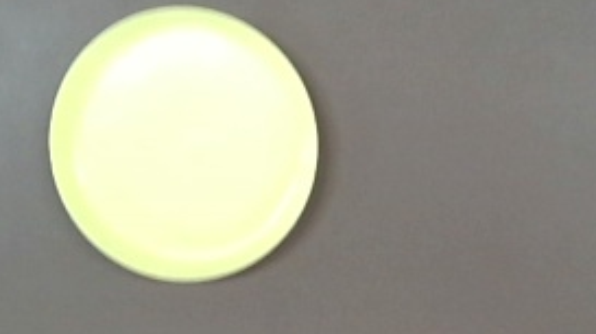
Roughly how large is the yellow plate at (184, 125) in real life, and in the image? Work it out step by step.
True size ≈ 18.9 cm
Opposite edges: (184, 7), (184, 280)
Size in pixels = 280 - 7 = 273 px
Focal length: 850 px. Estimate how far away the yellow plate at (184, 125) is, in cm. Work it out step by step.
Depth = focal length · true size / size in pixels = 850 · 18.9 / 273 = 58.8 cm
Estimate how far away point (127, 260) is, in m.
0.60
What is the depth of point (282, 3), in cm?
58.7
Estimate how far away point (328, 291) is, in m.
0.61
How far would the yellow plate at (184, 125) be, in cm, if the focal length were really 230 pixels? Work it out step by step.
Depth = focal length · true size / size in pixels = 230 · 18.9 / 273 = 15.9 cm
